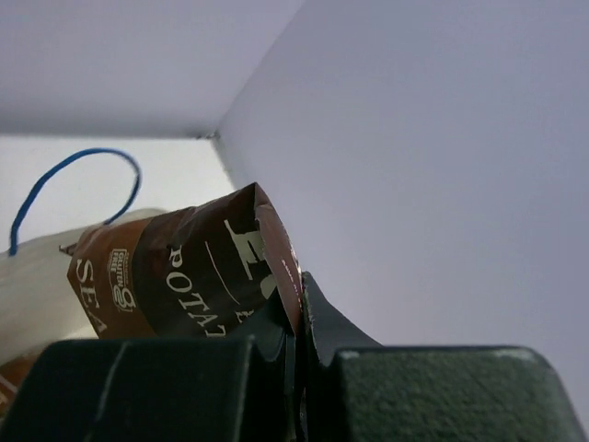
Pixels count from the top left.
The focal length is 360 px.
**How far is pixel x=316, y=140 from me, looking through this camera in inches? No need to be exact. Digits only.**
28

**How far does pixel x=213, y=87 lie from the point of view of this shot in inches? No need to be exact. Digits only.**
31

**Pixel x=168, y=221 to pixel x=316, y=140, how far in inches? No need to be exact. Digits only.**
22

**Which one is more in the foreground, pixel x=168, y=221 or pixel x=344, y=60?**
pixel x=168, y=221

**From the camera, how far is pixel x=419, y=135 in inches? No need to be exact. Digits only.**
23

